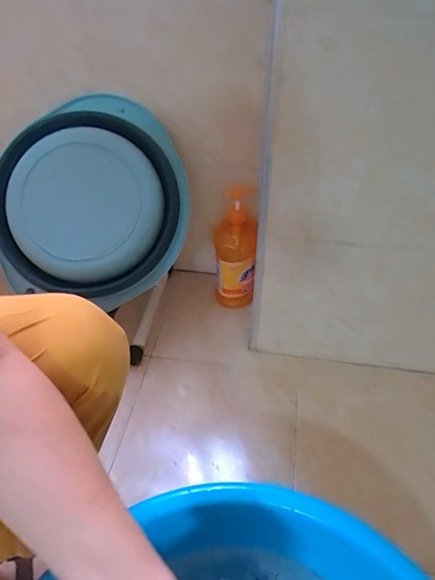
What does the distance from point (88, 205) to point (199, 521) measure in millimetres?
522

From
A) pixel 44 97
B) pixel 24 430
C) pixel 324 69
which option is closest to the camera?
pixel 24 430

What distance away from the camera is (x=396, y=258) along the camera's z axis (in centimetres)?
63.3

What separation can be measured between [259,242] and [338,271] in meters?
0.143

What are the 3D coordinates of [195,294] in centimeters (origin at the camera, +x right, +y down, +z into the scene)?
(-5.5, 1.1, 99.3)

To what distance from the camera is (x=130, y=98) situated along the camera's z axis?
29.53 inches

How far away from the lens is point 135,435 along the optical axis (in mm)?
709

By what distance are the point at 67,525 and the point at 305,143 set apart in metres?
0.543

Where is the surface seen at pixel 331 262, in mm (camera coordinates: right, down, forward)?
(190, -46, 665)

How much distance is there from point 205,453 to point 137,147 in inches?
21.73

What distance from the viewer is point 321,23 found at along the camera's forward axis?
1.269 ft

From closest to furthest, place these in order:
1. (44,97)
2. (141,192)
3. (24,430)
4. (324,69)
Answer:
(24,430) → (324,69) → (141,192) → (44,97)

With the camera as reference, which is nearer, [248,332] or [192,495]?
[192,495]

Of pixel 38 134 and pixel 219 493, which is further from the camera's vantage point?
pixel 38 134

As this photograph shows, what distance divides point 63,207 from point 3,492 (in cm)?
53.1

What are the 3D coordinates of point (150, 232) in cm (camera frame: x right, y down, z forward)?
(-12.0, -10.3, 71.3)

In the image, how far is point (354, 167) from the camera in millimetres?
555

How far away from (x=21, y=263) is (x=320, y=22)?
598 mm

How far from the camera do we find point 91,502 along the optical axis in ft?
0.903

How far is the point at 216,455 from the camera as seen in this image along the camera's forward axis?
68.1cm

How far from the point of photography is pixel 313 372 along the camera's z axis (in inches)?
30.84

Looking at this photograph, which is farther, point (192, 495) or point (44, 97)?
point (44, 97)

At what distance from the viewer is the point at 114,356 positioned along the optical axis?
35.3 cm
